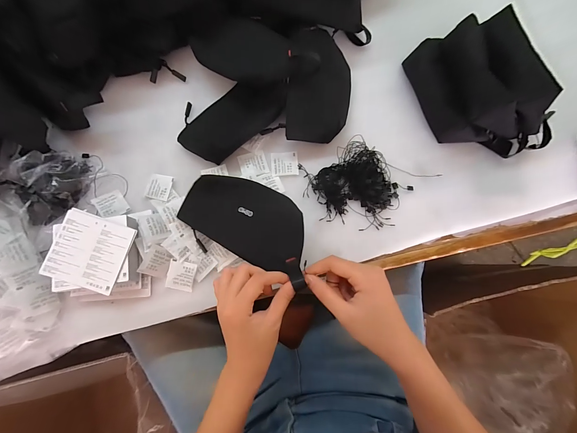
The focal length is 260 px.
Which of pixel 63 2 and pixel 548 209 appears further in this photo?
pixel 548 209

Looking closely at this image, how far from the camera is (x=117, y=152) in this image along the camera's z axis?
42.4 cm

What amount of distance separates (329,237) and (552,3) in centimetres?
58.7

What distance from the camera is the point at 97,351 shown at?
556 mm

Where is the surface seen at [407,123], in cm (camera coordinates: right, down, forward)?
(19.7, -15.4, 43.4)

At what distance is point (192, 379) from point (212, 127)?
409 mm

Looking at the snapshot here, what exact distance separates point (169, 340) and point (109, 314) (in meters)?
0.110

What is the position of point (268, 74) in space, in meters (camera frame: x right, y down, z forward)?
(-0.029, -0.212, 0.391)

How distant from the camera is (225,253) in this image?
15.06 inches

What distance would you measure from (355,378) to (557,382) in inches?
30.60

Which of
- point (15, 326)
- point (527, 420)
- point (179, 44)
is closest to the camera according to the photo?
point (15, 326)

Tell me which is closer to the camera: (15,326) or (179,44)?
(15,326)

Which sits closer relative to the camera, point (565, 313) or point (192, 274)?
point (192, 274)

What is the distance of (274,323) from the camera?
0.280 metres

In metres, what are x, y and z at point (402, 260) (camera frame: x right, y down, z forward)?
(0.172, 0.067, 0.397)

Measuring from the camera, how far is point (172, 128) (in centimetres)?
42.5

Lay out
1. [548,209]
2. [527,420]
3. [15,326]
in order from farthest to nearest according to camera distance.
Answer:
[527,420] → [548,209] → [15,326]

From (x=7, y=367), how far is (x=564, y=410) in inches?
49.60

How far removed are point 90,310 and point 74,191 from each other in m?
0.177

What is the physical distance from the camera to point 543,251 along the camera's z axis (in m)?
0.483

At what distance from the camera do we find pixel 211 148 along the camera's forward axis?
416mm

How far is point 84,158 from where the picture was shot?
0.420m

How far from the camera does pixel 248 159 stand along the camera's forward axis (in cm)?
41.6
